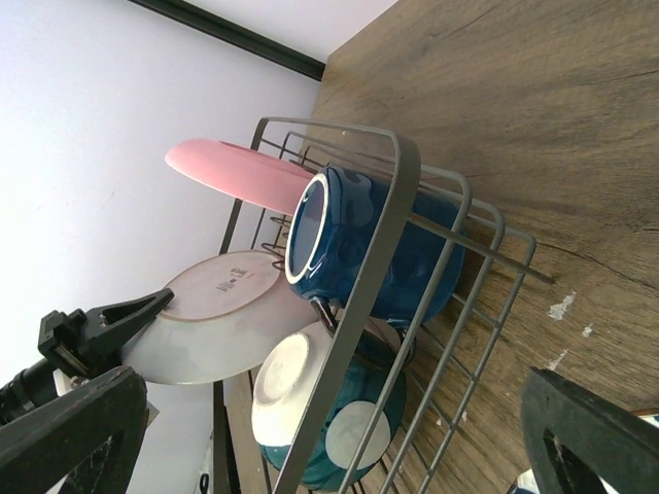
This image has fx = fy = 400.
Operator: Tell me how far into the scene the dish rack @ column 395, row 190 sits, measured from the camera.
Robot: Roughly 13.9 centimetres
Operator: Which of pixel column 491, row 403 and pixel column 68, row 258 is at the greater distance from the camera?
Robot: Pixel column 68, row 258
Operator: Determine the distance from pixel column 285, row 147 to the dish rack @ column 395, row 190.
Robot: Roughly 69.6 centimetres
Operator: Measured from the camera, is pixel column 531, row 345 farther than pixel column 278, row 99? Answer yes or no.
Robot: No
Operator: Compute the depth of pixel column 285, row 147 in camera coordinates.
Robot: Roughly 80.3 centimetres
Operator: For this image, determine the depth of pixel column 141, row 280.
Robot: Roughly 76.2 centimetres
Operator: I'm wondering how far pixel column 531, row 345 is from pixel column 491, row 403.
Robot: Roughly 4.1 centimetres
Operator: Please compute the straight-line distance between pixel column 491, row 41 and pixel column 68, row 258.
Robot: Roughly 74.2 centimetres
